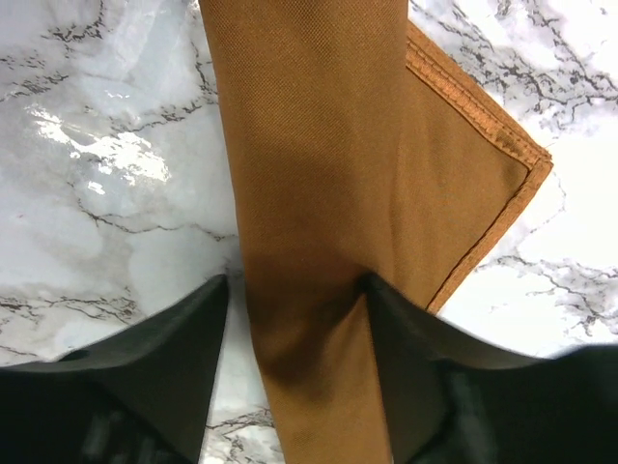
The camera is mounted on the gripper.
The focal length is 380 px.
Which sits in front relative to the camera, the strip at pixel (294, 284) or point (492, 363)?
point (492, 363)
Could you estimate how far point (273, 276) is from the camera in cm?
13.9 cm
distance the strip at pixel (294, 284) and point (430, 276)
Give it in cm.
6.3 cm
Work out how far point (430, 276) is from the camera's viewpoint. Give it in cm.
16.6 cm
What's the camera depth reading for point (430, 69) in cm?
13.3 cm
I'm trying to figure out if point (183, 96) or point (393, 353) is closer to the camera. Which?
point (393, 353)
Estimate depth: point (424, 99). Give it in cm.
13.7 cm
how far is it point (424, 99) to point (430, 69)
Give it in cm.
1.0 cm
